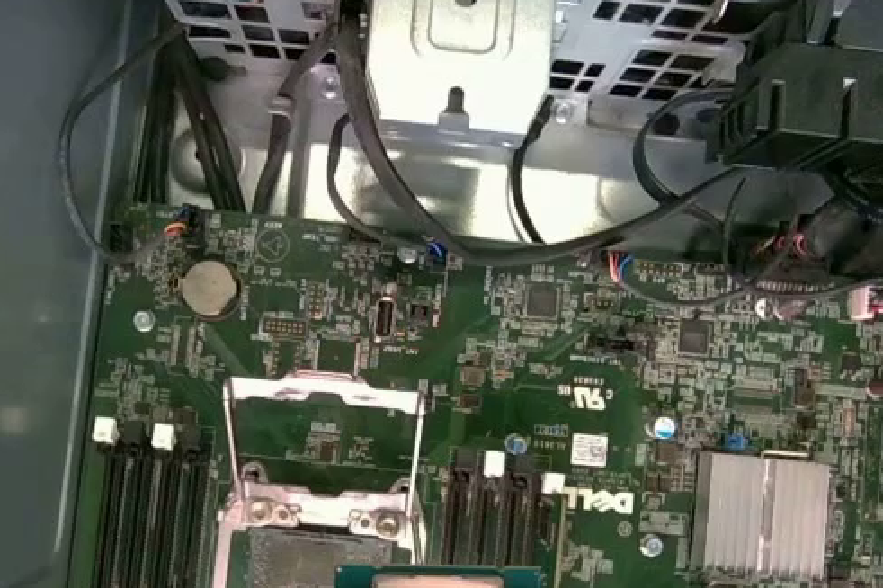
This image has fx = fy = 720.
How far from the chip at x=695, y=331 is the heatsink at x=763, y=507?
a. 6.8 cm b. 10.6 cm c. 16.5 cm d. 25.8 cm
a
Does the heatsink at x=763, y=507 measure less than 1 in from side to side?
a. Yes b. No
b
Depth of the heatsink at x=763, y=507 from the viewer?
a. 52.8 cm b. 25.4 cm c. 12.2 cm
b
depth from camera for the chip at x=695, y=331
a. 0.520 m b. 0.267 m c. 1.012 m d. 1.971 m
b
